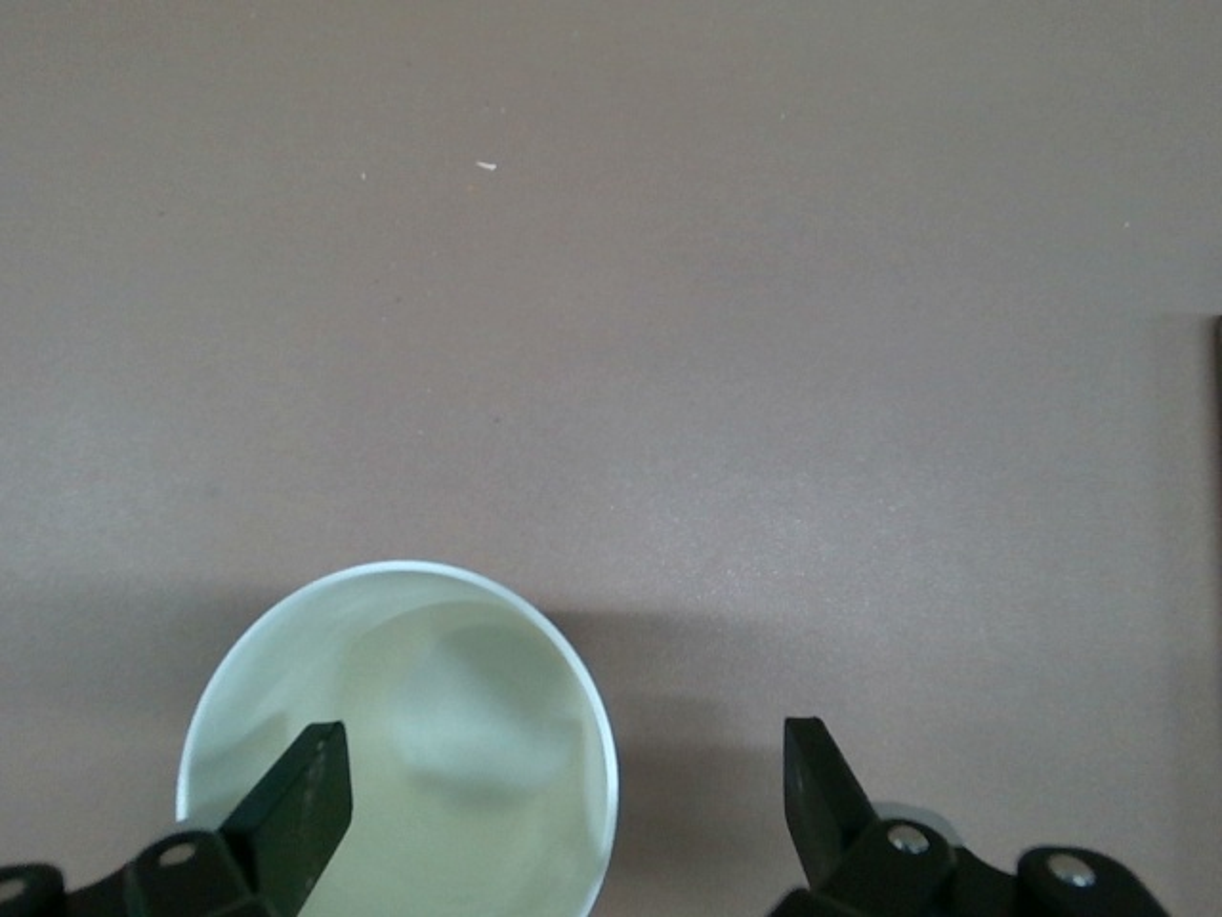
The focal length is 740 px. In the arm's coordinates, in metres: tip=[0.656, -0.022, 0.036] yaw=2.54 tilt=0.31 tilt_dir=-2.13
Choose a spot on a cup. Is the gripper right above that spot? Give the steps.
Cup: at (482, 746)
Where the gripper would land: (576, 708)
Offset right in the picture ≈ -0.026 m
Offset up in the picture ≈ -0.010 m
Picture right, in the arm's axes = (cos(yaw), sin(yaw)) = (cos(2.54), sin(2.54)) = (-0.824, 0.566)
Picture up, in the arm's axes = (-sin(yaw), cos(yaw)) = (-0.566, -0.824)
Move = offset right × picture right + offset up × picture up = -0.026 × (-0.824, 0.566) + (-0.010) × (-0.566, -0.824) = (0.027, -0.006) m
New position = tip + move = (0.656, -0.022) + (0.027, -0.006) = (0.683, -0.028) m
Length of the move = √(0.027² + (-0.006)²) = 0.028 m
Lined up (within 0.02 m)? 0.028 ≥ 0.02, so no
